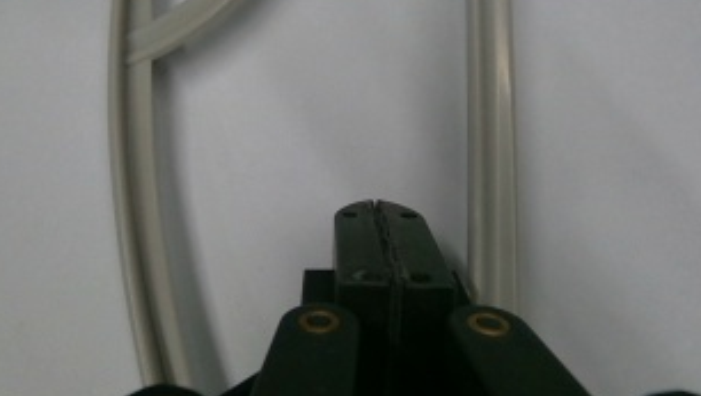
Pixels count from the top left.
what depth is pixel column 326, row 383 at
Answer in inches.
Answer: 2.2 inches
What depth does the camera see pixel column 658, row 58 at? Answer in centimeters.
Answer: 14.0 centimeters
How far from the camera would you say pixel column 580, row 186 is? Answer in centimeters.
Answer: 12.8 centimeters
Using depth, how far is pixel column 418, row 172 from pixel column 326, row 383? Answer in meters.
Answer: 0.080 meters
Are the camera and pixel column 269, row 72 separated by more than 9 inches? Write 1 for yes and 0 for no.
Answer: 0
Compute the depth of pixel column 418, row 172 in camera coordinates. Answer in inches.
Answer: 5.1 inches
